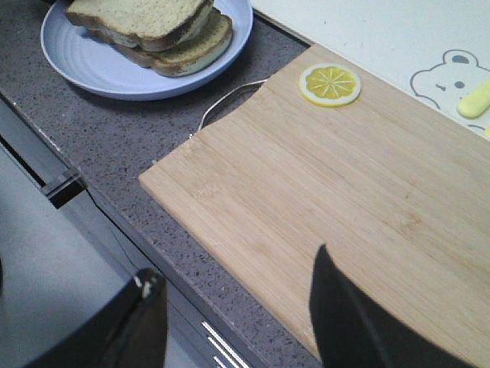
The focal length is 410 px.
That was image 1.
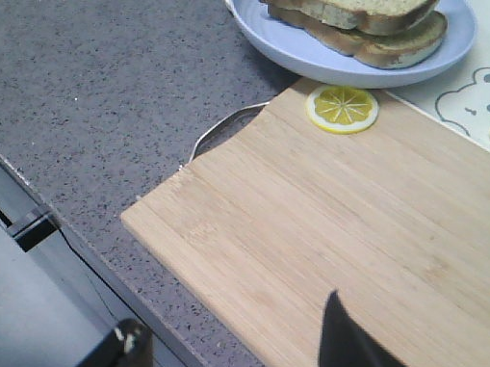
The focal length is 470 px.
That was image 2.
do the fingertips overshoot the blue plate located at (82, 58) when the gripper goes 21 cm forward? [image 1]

nope

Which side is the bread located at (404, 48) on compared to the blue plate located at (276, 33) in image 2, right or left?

right

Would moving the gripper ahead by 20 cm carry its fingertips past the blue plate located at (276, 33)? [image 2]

nope

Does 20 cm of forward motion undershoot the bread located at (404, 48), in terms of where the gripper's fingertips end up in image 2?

yep

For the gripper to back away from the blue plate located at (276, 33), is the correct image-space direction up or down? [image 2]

down

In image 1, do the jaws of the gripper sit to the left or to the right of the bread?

right

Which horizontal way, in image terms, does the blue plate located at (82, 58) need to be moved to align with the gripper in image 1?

right

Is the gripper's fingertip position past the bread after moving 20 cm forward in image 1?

nope

